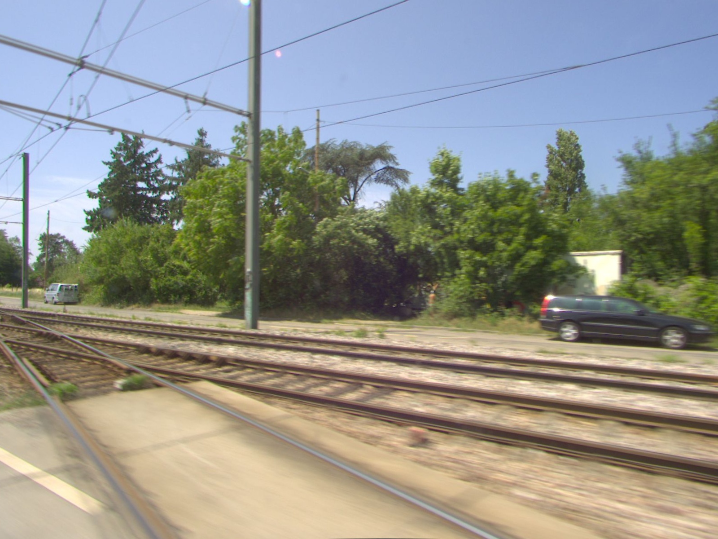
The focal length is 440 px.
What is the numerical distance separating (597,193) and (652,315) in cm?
1188

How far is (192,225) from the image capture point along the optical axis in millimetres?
25029

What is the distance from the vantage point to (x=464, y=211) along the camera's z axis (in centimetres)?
2141

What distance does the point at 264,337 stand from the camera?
553 inches

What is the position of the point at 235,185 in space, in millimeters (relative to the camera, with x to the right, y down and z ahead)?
(-6318, -4128, 23077)

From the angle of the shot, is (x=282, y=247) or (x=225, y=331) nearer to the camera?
(x=225, y=331)

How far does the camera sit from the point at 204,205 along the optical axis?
24785mm

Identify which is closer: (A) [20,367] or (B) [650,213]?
(A) [20,367]

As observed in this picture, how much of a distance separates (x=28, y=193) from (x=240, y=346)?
29.4 meters

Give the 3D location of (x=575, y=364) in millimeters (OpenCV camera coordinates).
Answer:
(4373, 1850, 8628)

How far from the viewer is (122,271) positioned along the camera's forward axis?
34.8m

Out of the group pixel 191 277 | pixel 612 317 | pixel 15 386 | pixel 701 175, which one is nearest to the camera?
pixel 15 386

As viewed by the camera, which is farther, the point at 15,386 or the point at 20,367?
the point at 20,367

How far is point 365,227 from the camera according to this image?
78.9 feet

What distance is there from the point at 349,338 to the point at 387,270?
11828 mm

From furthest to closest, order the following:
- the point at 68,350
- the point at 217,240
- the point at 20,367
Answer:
the point at 217,240, the point at 68,350, the point at 20,367

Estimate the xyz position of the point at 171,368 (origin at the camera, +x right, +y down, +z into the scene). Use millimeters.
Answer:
(-3845, 1952, 9222)

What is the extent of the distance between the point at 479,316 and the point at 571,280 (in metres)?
4.34

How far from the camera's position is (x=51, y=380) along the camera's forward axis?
24.2 ft

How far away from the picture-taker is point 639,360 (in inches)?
368

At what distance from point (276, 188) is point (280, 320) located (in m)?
9.01

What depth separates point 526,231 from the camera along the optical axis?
17.1 m

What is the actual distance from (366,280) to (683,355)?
15933 mm
